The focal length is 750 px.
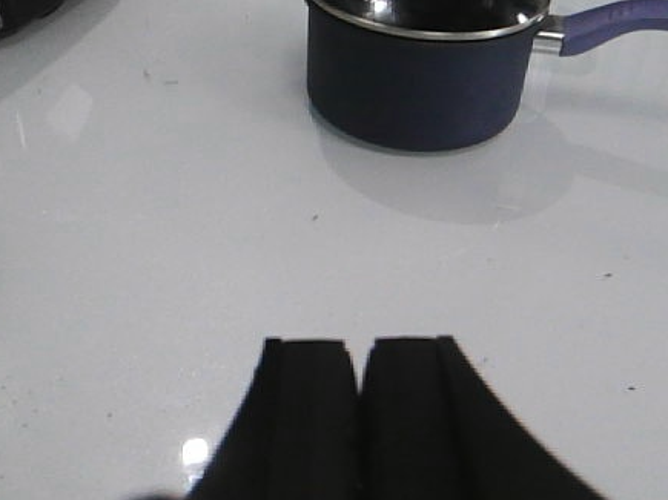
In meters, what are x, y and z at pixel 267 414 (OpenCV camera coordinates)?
(-0.008, 0.020, 0.096)

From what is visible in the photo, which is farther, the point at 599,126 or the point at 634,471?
the point at 599,126

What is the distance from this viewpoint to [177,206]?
0.459 m

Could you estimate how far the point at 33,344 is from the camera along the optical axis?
37.4 cm

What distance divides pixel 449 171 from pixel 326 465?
0.430 m

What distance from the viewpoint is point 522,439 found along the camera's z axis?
9.0 centimetres

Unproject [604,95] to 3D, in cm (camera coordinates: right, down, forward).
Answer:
(21.4, -12.2, 59.1)

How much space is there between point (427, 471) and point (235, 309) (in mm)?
315

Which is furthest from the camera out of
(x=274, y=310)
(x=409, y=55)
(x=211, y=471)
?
(x=409, y=55)

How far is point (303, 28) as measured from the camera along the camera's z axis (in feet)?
2.136

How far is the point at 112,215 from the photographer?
17.64 inches

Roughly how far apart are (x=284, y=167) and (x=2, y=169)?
0.176 meters

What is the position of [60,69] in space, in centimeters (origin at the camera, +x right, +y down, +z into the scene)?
(-20.7, -13.7, 57.0)

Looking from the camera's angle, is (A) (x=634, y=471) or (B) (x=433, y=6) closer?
(A) (x=634, y=471)

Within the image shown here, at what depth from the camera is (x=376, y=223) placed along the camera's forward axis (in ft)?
1.499

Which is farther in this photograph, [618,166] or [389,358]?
[618,166]

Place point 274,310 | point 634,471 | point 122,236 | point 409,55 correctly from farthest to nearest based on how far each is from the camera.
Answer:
point 409,55
point 122,236
point 274,310
point 634,471

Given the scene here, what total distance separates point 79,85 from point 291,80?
15.7 cm

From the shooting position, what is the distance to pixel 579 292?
0.422m

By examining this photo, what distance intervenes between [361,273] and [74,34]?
0.352m

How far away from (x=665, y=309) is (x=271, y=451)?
1.236ft

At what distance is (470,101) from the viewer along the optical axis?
0.492 metres

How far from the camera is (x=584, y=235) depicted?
0.459m
